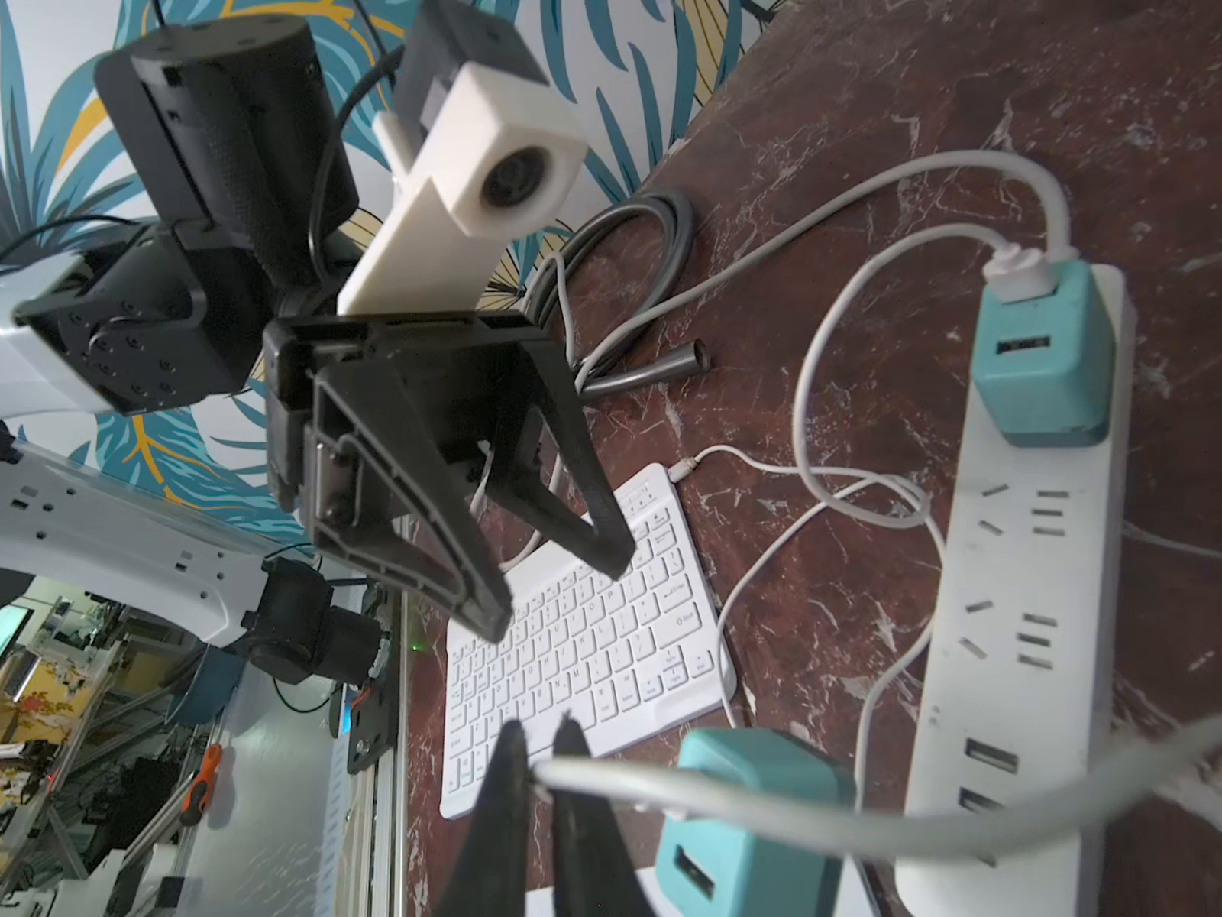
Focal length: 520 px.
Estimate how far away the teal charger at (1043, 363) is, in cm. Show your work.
Real size ≈ 4.9 cm
Edges: (1043, 296), (1043, 446)
Apparent size = 446 − 296 = 150 px
Depth = focal length × real size ÷ apparent size = 520 × 4.9 ÷ 150 = 17.0 cm
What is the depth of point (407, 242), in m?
0.156
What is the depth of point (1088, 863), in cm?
14.3
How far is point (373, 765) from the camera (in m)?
0.469
